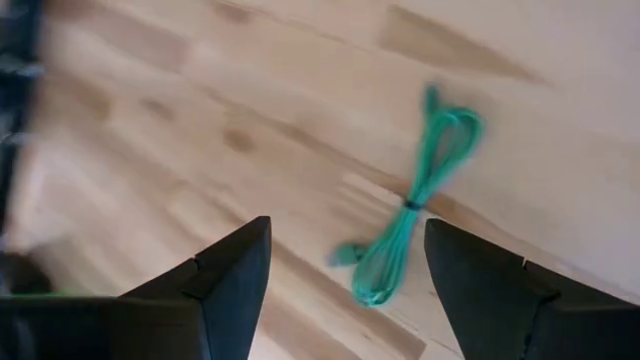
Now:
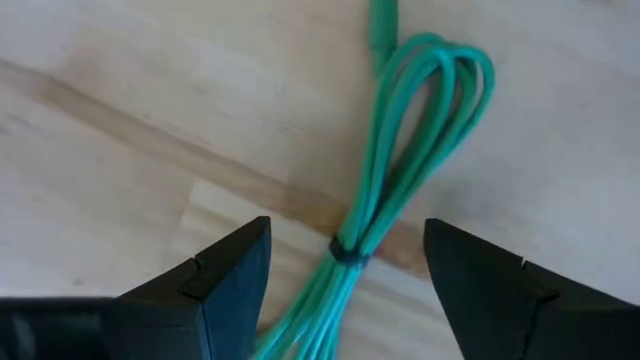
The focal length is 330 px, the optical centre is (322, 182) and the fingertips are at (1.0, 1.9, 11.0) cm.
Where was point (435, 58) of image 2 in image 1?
[446, 117]
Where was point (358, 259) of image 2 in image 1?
[415, 205]
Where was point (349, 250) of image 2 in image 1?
[410, 203]
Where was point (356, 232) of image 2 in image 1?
[413, 194]
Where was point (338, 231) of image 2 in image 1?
[407, 195]
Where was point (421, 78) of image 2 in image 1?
[440, 127]
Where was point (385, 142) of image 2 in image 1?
[424, 157]
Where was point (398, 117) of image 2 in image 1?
[435, 143]
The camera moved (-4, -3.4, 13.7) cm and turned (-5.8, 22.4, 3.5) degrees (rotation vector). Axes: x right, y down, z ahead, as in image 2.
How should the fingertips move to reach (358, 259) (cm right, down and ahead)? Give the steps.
Same point in image 1: (415, 205)
Lens distortion: small
Without the rotation = (415, 205) rotated by (5.8, -22.4, -3.5) degrees = (284, 169)
Disparity in y = 169 - 259 = -90 px
Pixels from centre = 169 - 182 = -13 px
Depth = (focal length × move down - pixels from centre × move ahead) / disparity = (330 × (-3.4) - (-13) × 13.7) / (-90) = (-1122 - (-178.1)) / (-90) = -943.9 / (-90) = 10.5 cm
Right of the camera = (x - centre x) × depth / focal length = (358 - 322) × 10.5 / 330 = 1.1 cm
Down from the camera = (y - centre y) × depth / focal length = (259 - 182) × 10.5 / 330 = 2.5 cm
Offset = (right, down, depth) - fingertips = (1.1, 2.5, 10.5) - (1.0, 1.9, 11.0) = (0.1, 0.6, -0.5) cm
Between the fingers? yes
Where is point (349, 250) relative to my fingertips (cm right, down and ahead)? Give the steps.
Same point in image 1: (410, 203)
Lens distortion: small
Without the rotation = (410, 203) rotated by (5.8, -22.4, -3.5) degrees = (279, 168)
Disparity in y = 168 - 250 = -82 px
Pixels from centre = 168 - 182 = -14 px
Depth = (focal length × move down - pixels from centre × move ahead) / disparity = (330 × (-3.4) - (-14) × 13.7) / (-82) = (-1122 - (-191.8)) / (-82) = -930.2 / (-82) = 11.3 cm
Right of the camera = (x - centre x) × depth / focal length = (349 - 322) × 11.3 / 330 = 0.9 cm
Down from the camera = (y - centre y) × depth / focal length = (250 - 182) × 11.3 / 330 = 2.3 cm
Offset = (right, down, depth) - fingertips = (0.9, 2.3, 11.3) - (1.0, 1.9, 11.0) = (-0.1, 0.4, 0.3) cm
Between the fingers? yes
